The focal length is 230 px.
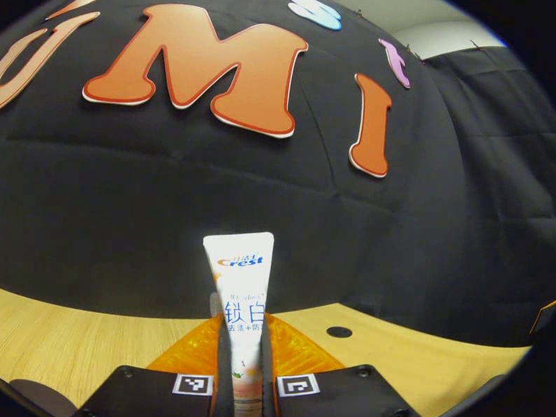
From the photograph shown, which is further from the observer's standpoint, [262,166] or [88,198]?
[262,166]

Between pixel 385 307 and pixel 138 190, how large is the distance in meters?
0.847

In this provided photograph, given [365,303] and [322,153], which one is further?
[365,303]

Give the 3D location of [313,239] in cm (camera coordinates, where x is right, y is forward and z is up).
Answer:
(7.6, 46.6, -7.3)

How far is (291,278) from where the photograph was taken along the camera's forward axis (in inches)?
18.14

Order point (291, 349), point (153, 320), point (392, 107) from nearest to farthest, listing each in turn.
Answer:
point (291, 349), point (153, 320), point (392, 107)

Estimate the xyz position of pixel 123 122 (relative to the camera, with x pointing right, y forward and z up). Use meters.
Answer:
(-0.226, 0.255, 0.153)

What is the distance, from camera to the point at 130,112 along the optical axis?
0.847ft

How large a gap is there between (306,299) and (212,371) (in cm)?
49.0

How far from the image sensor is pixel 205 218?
1.145 ft

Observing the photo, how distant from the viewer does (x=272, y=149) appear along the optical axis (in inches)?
15.32

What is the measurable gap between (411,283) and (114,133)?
103.6 centimetres

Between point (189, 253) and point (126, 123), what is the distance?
263 millimetres

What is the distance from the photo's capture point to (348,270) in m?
0.544

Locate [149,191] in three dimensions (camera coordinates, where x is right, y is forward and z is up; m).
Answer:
(-0.191, 0.294, 0.032)

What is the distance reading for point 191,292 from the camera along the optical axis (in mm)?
356

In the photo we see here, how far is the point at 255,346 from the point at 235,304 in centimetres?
3.0

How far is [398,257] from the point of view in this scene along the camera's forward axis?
66.1 centimetres

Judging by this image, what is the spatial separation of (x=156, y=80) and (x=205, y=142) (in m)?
0.155

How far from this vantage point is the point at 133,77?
0.803 feet

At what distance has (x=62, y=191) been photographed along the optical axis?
0.216 m

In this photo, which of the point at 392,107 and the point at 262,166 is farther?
the point at 392,107

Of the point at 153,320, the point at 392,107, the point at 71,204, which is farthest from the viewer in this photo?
the point at 392,107
